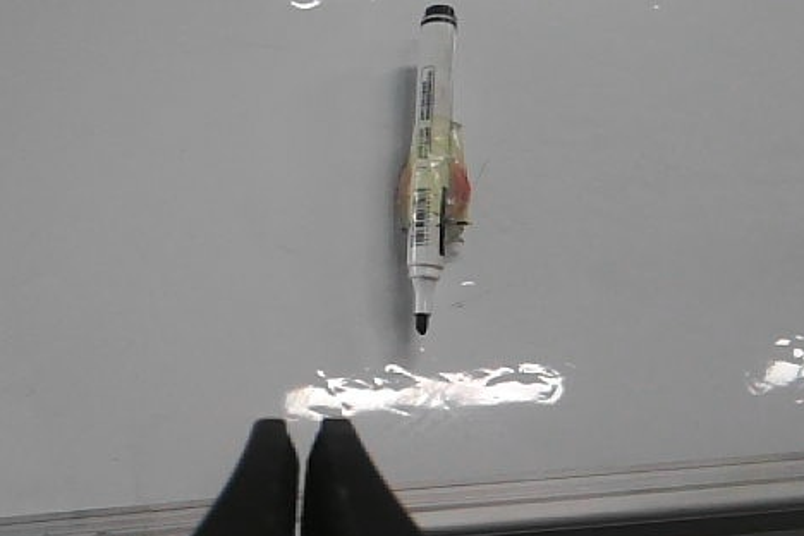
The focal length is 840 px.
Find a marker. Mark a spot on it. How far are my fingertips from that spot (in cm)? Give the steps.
Where the fingertips would meet: at (298, 479), depth ~ 11.6 cm
Marker: at (435, 145), depth ~ 33.5 cm
Ahead = object depth - fingertip depth = 33.5 - 11.6 = 21.9 cm
Right of the fingertips ~ 5.3 cm
Down from the fingertips ~ -7.0 cm
Distance = sqrt(ahead**2 + right**2 + down**2) = sqrt(21.9**2 + 5.3**2 + (-7.0)**2) = 23.6 cm
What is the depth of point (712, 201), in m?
0.367
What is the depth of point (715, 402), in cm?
34.4
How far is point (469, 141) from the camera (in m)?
0.367
